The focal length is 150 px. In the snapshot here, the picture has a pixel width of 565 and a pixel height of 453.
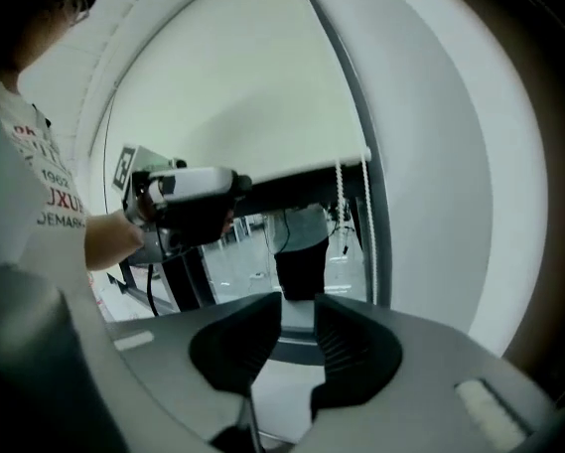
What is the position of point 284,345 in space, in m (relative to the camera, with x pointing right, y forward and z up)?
(-0.002, 0.578, -0.533)

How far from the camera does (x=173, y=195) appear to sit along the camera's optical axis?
130 millimetres

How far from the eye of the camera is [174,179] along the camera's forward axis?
0.128 meters

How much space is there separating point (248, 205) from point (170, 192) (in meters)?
0.296

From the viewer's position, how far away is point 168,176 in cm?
12.8

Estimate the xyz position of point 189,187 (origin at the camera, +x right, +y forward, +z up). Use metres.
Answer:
(-0.089, 0.130, 0.036)

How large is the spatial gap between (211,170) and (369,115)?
1.024ft

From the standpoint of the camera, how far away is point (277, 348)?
1.871 ft

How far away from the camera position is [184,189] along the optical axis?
0.130 m

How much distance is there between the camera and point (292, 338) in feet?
1.988

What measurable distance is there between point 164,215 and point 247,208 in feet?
0.918

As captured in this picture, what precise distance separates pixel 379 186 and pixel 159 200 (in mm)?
347

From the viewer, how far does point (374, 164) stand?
251 millimetres

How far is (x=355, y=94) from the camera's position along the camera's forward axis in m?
0.230

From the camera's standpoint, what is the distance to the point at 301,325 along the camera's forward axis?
0.676 meters

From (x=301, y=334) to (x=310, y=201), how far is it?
24.59 inches

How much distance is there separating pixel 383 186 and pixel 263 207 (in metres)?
0.297

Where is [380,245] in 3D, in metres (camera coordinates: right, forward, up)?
(0.209, 0.280, -0.043)
